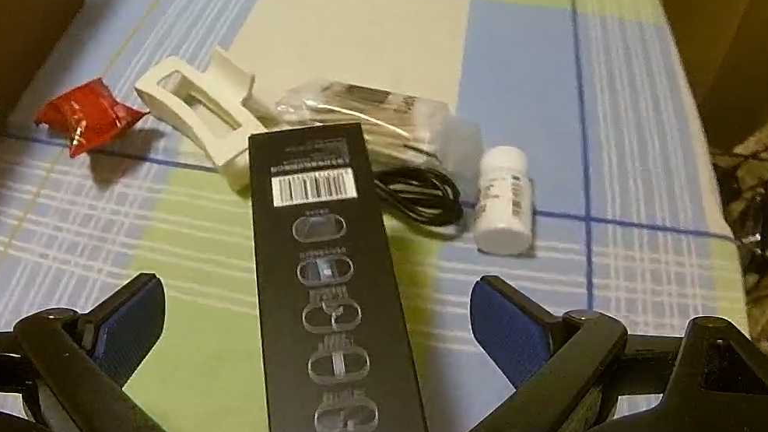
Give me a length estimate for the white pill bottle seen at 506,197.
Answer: It's 5.3 cm long.
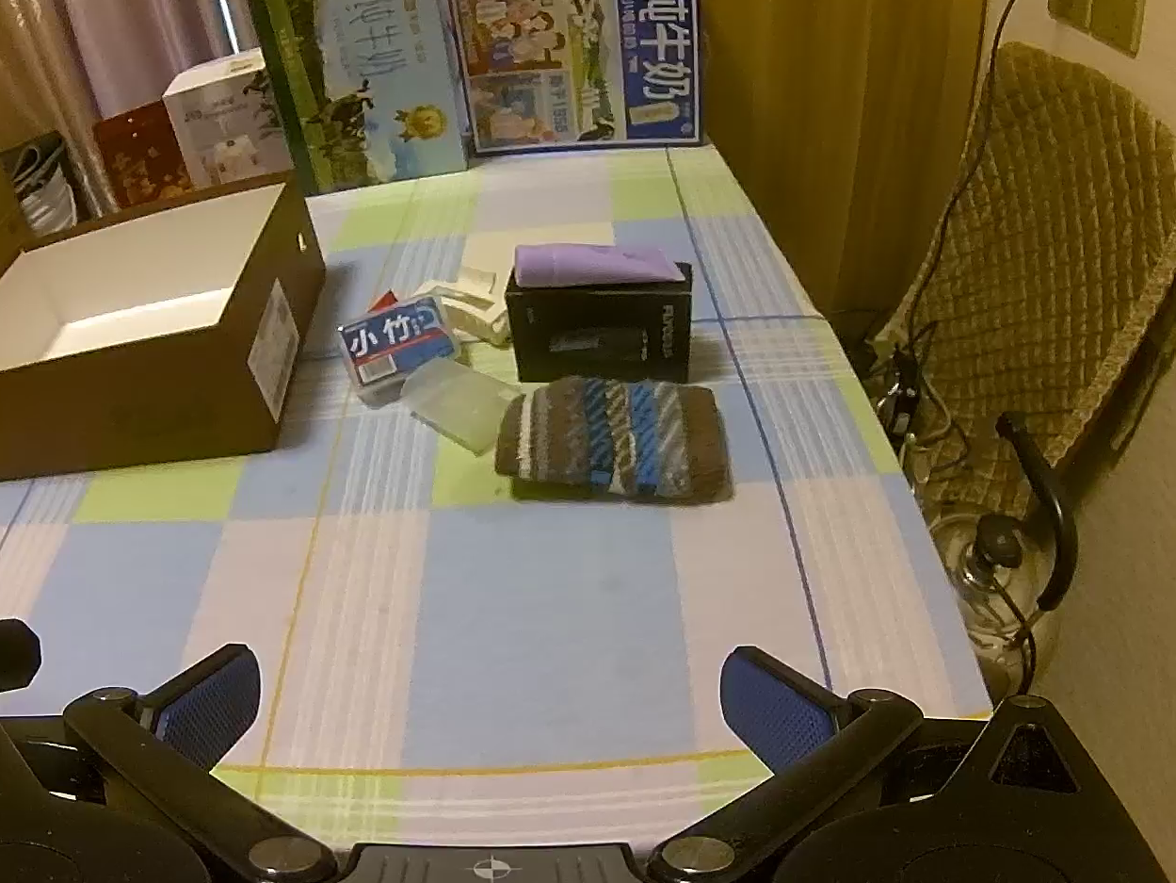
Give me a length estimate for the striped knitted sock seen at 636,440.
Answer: It's 14.2 cm long.
